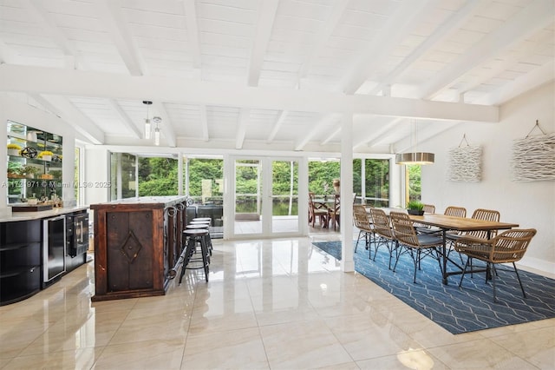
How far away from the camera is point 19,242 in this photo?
10.6ft

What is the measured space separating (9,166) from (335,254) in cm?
506

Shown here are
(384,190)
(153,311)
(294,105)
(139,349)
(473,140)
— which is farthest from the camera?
(384,190)

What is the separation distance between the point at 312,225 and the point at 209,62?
231 inches

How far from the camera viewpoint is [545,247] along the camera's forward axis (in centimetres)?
423

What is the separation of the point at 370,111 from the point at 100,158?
5.59m

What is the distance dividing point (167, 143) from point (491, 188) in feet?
21.4

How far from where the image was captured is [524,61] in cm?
391

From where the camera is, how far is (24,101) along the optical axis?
12.6 feet

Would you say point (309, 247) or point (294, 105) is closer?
point (294, 105)

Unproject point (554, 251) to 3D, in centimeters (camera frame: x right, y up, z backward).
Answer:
(412, -99, -410)

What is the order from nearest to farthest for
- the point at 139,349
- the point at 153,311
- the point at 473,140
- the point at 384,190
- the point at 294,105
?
the point at 139,349 → the point at 153,311 → the point at 294,105 → the point at 473,140 → the point at 384,190

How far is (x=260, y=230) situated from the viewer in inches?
266

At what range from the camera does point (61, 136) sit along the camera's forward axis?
15.1 ft

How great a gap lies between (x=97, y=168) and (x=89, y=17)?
153 inches

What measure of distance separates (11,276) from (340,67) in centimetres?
475

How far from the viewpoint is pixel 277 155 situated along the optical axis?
6.65m

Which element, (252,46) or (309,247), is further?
(309,247)

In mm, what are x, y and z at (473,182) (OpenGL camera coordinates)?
(3851, 43, -5430)

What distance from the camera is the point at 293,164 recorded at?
6.80m

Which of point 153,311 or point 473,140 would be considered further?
point 473,140

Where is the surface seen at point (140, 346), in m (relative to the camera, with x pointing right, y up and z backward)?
(-1.09, -1.28, -2.18)

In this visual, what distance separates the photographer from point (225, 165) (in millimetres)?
6461
